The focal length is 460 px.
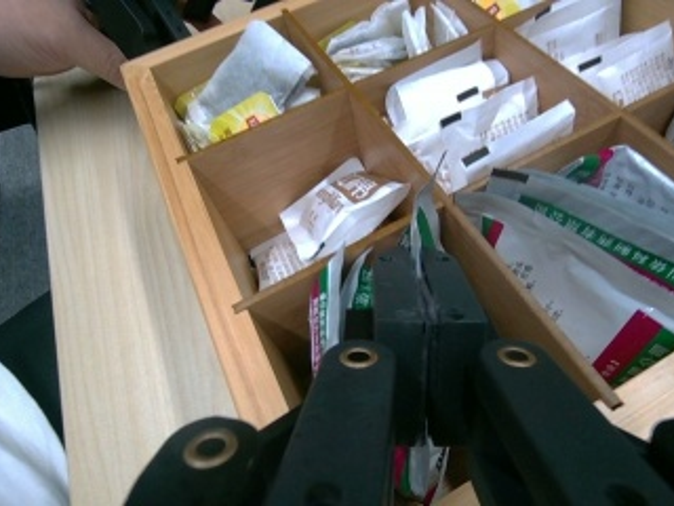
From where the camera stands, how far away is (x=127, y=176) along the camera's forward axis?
0.287m

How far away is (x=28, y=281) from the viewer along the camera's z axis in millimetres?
1109

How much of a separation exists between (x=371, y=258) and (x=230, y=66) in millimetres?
136

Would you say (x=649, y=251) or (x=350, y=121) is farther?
(x=350, y=121)

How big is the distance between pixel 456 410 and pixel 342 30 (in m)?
0.209

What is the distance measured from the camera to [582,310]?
0.128 m

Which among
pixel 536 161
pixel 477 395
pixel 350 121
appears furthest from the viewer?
pixel 350 121

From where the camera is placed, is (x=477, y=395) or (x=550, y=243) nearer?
(x=477, y=395)

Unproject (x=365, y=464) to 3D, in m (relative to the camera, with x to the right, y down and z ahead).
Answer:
(0.003, 0.024, 0.051)

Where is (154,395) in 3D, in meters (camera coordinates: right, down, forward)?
(-0.079, 0.062, 0.205)

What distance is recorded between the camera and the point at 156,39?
0.250m

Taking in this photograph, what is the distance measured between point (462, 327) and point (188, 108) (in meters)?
0.192

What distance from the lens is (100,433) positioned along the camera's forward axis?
200 mm

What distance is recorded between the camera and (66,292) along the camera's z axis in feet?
0.805

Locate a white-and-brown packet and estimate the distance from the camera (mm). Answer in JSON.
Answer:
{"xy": [340, 211], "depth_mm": 165}

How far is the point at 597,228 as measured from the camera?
0.410 ft

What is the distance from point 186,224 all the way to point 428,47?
0.128m

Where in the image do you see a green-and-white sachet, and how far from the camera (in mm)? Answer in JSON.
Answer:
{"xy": [424, 224], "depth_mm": 134}

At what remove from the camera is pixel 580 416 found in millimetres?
55
